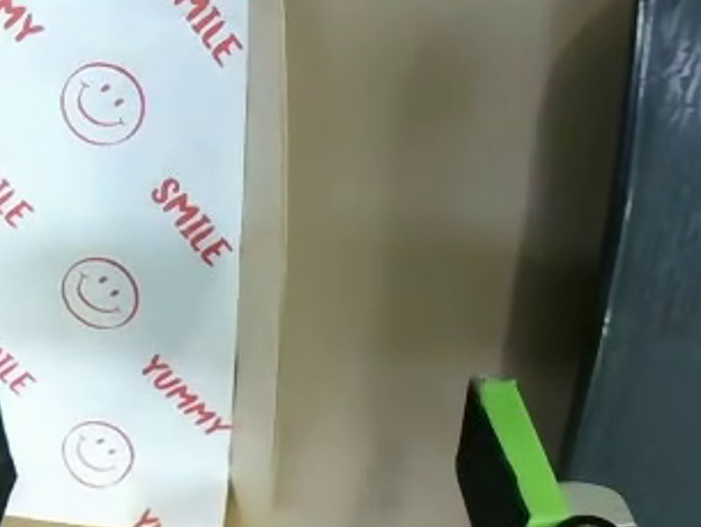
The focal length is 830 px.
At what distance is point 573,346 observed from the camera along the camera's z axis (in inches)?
7.61

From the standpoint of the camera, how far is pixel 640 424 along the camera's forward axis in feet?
0.651

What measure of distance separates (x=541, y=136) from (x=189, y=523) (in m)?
0.124

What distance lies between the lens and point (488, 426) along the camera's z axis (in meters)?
0.125

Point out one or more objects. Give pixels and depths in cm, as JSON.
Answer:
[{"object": "empty lined box", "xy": [263, 178], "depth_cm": 17.0}]

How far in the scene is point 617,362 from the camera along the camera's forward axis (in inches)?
7.49

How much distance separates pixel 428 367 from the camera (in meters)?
0.193

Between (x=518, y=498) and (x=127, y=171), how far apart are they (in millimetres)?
104

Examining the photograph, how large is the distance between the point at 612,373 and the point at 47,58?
145mm

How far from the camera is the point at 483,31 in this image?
163 mm

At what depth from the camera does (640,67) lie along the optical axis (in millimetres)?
141

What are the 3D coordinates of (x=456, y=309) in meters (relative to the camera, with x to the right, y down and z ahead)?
(0.024, 0.010, 0.187)

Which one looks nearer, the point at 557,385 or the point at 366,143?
the point at 366,143

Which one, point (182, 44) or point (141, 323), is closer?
point (182, 44)

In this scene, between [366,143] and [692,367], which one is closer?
[366,143]

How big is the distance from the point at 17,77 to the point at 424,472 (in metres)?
0.134

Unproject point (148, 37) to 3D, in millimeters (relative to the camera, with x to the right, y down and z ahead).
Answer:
(-39, -44, 156)

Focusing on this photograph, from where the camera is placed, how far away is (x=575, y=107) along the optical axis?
0.171 m
